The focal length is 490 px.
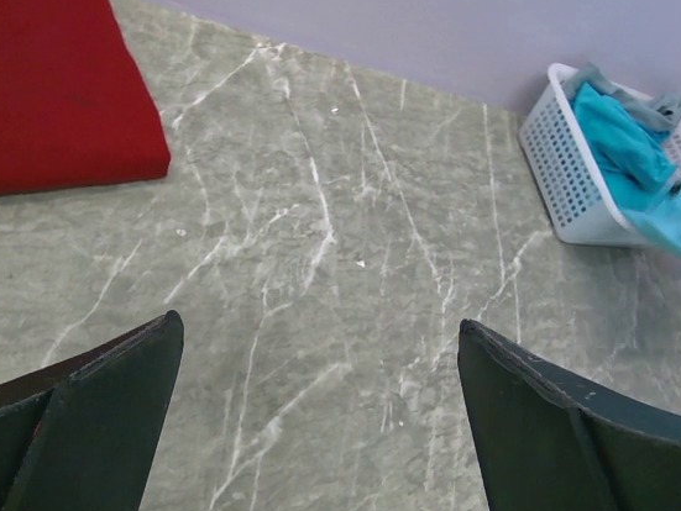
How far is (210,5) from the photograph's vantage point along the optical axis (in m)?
0.53

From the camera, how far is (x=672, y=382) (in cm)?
65.8

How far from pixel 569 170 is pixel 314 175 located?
352 mm

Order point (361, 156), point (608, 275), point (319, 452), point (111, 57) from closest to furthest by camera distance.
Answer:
point (319, 452)
point (111, 57)
point (361, 156)
point (608, 275)

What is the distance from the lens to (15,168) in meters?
0.34

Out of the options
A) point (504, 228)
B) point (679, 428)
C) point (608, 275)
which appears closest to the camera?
point (679, 428)

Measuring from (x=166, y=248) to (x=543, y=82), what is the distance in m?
0.61

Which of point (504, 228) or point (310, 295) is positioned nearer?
point (310, 295)

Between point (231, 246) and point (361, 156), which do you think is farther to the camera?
point (361, 156)

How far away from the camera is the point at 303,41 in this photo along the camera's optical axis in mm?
591

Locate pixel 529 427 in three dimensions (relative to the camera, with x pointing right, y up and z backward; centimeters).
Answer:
(3.7, -3.4, -9.3)

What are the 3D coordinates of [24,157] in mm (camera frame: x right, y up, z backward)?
(-226, 70, -344)

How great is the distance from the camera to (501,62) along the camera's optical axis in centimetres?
68.0

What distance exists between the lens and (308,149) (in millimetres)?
526

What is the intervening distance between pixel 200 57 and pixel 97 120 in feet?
0.56

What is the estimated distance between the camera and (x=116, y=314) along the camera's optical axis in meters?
0.36

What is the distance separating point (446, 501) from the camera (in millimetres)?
416

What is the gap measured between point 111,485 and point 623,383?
65.5 centimetres

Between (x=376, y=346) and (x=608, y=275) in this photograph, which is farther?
(x=608, y=275)

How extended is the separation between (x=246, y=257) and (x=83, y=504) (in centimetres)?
34.4

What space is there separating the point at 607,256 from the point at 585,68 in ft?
0.89

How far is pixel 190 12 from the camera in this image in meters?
0.53

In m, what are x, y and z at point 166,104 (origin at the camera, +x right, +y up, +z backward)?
(-0.167, 0.144, -0.464)
